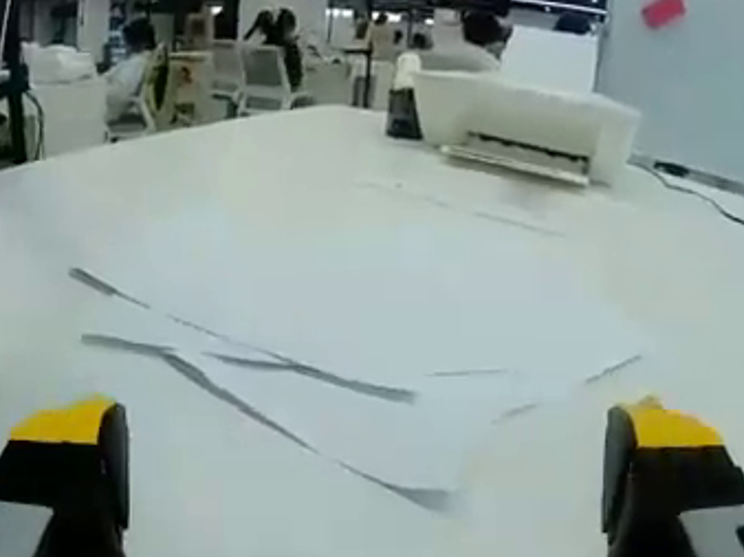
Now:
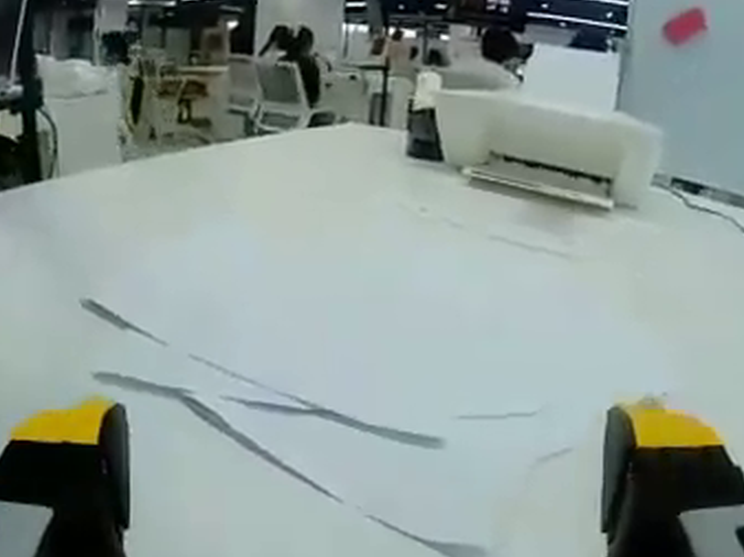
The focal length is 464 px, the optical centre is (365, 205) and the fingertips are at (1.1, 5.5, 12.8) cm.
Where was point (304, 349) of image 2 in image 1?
[282, 311]
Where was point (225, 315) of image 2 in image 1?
[207, 281]
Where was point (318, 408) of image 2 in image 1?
[294, 364]
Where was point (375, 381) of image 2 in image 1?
[350, 340]
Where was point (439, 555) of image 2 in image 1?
[406, 501]
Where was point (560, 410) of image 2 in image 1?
[530, 371]
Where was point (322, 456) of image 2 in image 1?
[298, 409]
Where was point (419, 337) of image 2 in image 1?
[394, 301]
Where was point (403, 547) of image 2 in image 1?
[374, 495]
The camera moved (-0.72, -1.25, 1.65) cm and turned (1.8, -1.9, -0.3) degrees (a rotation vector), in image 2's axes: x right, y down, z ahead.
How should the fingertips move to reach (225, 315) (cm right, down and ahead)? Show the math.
Same point in image 1: (207, 281)
Lens distortion: too large to triangulate
Depth: about 33.6 cm
Right of the camera: about -10.7 cm
Down from the camera: about 8.5 cm
Offset = (right, down, depth) - fingertips = (-10.7, 8.5, 33.6) - (1.1, 5.5, 12.8) = (-11.8, 3.0, 20.8) cm
Between the fingers? no
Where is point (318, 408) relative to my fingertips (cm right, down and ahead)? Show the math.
Same point in image 1: (294, 364)
Lens distortion: too large to triangulate
Depth: about 25.1 cm
Right of the camera: about -2.7 cm
Down from the camera: about 11.9 cm
Offset = (right, down, depth) - fingertips = (-2.7, 11.9, 25.1) - (1.1, 5.5, 12.8) = (-3.8, 6.4, 12.3) cm
Between the fingers? no
